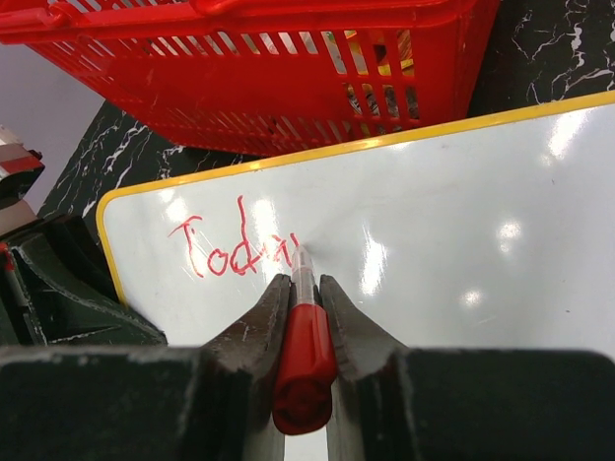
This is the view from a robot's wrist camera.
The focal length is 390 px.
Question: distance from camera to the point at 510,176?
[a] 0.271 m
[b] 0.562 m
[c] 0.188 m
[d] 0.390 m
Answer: c

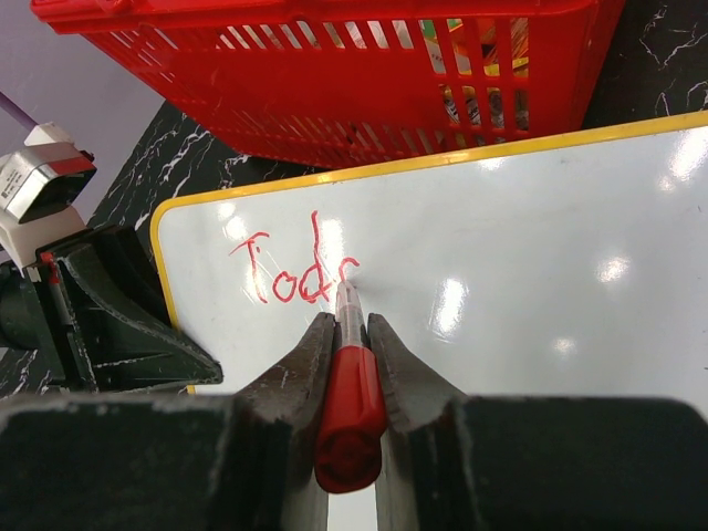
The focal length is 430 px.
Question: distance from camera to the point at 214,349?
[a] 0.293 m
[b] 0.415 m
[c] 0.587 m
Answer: a

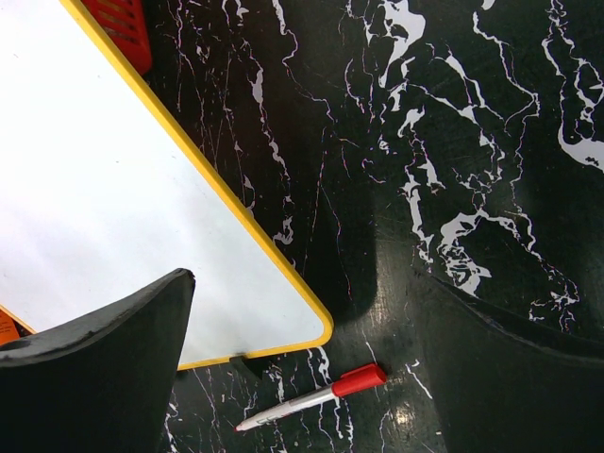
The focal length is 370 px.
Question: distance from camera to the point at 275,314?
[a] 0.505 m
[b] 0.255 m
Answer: b

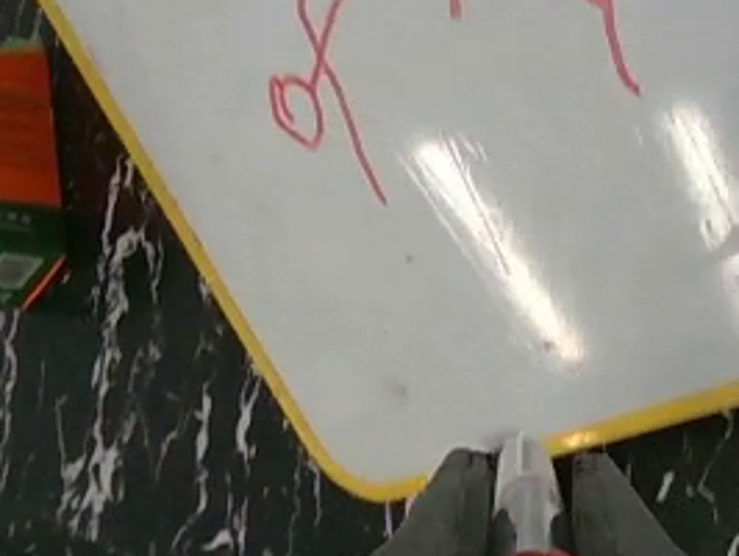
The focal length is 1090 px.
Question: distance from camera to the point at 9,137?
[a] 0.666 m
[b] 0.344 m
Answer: a

